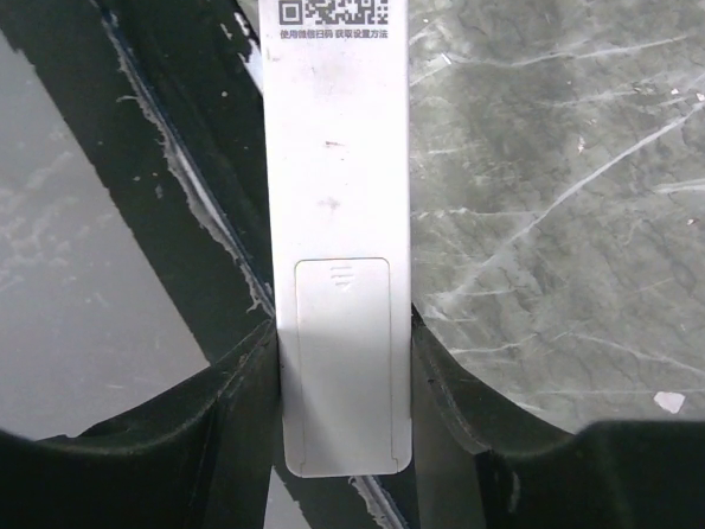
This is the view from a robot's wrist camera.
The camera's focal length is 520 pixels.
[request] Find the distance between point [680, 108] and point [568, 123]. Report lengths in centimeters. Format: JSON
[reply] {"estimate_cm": 3.6}
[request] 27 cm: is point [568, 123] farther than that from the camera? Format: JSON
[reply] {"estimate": false}
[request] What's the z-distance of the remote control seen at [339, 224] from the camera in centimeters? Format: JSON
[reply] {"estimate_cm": 12.7}
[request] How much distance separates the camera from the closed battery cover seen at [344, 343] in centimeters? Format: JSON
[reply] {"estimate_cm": 13.3}
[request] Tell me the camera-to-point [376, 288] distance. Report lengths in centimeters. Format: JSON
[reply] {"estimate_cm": 13.0}
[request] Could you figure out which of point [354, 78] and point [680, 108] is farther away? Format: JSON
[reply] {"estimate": "point [680, 108]"}
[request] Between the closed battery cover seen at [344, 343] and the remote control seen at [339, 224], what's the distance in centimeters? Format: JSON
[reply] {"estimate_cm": 3.1}
